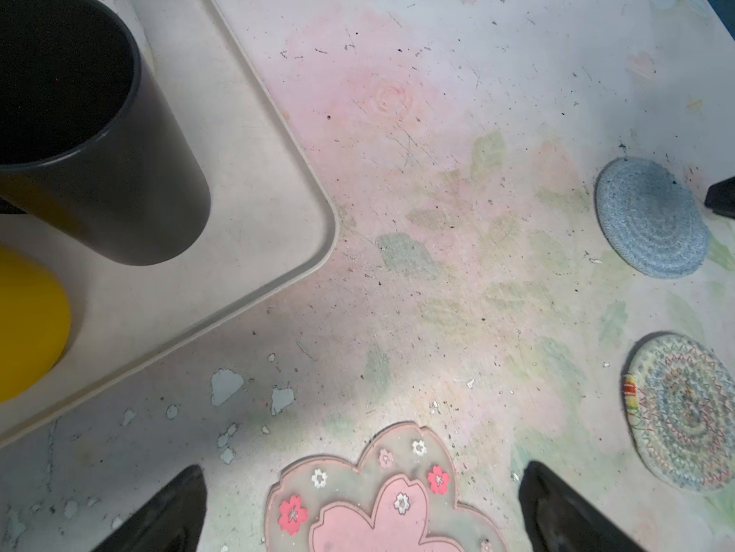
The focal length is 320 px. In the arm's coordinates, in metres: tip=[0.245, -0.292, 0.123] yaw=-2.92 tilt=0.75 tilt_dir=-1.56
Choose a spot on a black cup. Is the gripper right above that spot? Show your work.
Black cup: pixel (43, 115)
Spot straight below the gripper: (323, 427)
Error right in the image ≈ -0.152 m
Error up in the image ≈ 0.150 m
Image right, in the arm's axes = (cos(yaw), sin(yaw)) = (cos(-2.92), sin(-2.92)) = (-0.976, -0.220)
Image up, in the arm's axes = (-sin(yaw), cos(yaw)) = (0.220, -0.976)
Move = error right × image right + error up × image up = -0.152 × (-0.976, -0.220) + 0.150 × (0.220, -0.976) = (0.181, -0.113) m
Goal = tip + move = (0.245, -0.292) + (0.181, -0.113) = (0.426, -0.405) m
Length of the move = √(0.181² + (-0.113)²) = 0.213 m
Lined up (within 0.02 m)? 0.213 ≥ 0.02, so no
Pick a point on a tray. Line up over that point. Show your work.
Tray: pixel (266, 241)
Spot straight below the gripper: (323, 427)
Error right in the image ≈ -0.042 m
Error up in the image ≈ 0.112 m
Image right, in the arm's axes = (cos(yaw), sin(yaw)) = (cos(-2.92), sin(-2.92)) = (-0.976, -0.220)
Image up, in the arm's axes = (-sin(yaw), cos(yaw)) = (0.220, -0.976)
Move = error right × image right + error up × image up = -0.042 × (-0.976, -0.220) + 0.112 × (0.220, -0.976) = (0.066, -0.100) m
Goal = tip + move = (0.245, -0.292) + (0.066, -0.100) = (0.311, -0.392) m
Length of the move = √(0.066² + (-0.100)²) = 0.120 m
Already lined up (within 0.02 m)? 0.120 ≥ 0.02, so no
